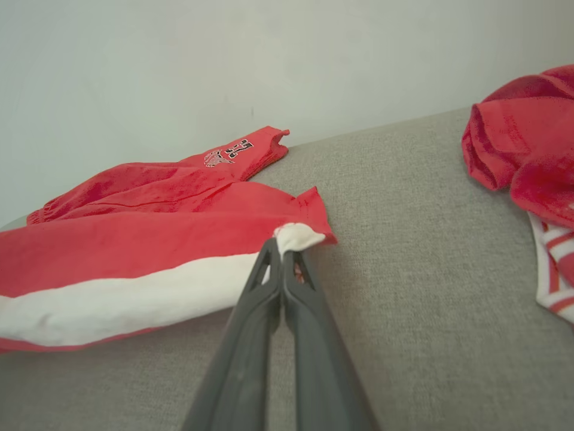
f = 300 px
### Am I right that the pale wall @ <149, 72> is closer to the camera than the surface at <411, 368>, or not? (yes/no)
No

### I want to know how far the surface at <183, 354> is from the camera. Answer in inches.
6.4

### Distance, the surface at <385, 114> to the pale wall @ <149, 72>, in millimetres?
373

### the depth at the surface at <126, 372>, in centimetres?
16.6

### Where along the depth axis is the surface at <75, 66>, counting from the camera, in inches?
18.7

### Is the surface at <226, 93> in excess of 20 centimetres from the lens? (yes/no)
Yes

